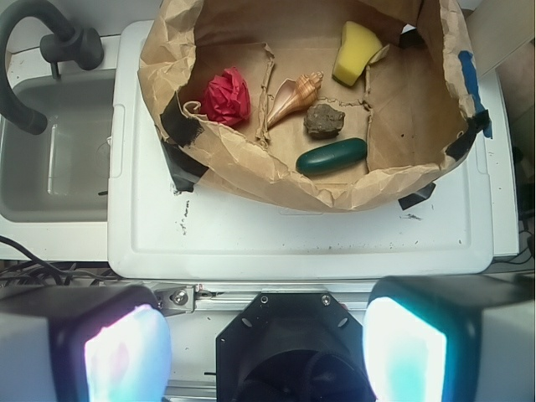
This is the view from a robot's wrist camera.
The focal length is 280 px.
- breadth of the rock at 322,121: 37 millimeters.
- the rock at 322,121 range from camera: 261 millimeters.
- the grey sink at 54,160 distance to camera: 387 millimeters.
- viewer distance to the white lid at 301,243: 283 millimeters.
